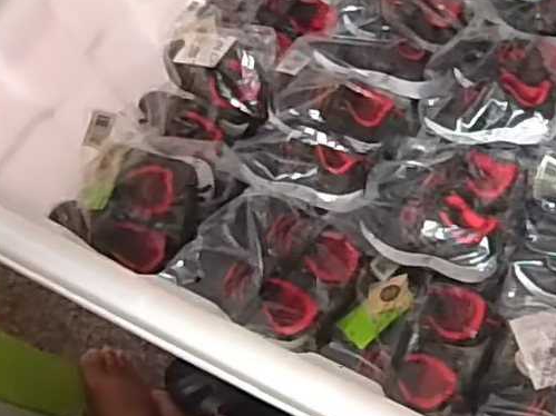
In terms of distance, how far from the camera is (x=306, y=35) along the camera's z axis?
864mm

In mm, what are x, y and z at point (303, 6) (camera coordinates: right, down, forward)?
(38, -254, 885)

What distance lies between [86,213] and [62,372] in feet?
0.878

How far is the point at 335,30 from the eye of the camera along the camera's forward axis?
875 mm

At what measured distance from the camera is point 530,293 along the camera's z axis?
664 mm

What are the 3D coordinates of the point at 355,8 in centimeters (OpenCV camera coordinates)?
(10.1, -24.7, 85.6)

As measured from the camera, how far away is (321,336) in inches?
28.30

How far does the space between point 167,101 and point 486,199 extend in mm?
393

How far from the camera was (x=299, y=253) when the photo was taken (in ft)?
2.315

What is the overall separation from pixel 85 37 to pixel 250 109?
187mm

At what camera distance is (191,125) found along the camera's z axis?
0.815 metres

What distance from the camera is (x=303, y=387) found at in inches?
19.21

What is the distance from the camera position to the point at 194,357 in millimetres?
508

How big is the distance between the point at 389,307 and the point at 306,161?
0.597 feet

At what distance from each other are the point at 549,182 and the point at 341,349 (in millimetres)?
289

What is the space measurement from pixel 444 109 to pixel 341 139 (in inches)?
4.72

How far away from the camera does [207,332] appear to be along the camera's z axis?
52.1 centimetres

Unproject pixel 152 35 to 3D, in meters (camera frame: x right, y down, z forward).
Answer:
(-0.142, -0.207, 0.878)
